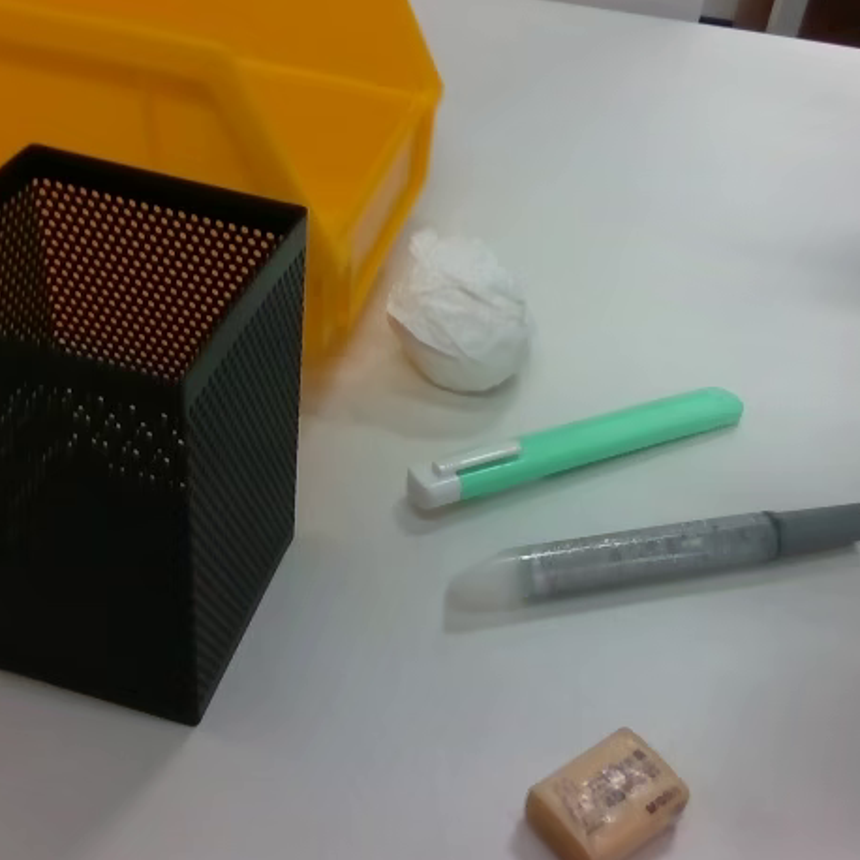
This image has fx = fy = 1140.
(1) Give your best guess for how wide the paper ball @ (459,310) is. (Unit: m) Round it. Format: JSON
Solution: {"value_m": 0.05}
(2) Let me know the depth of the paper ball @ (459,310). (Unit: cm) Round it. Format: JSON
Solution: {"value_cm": 37}
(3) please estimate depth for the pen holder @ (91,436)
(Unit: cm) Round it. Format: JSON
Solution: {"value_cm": 23}
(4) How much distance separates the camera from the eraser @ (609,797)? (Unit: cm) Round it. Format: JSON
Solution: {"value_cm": 26}
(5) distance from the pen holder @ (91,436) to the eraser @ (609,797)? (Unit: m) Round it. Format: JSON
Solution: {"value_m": 0.14}
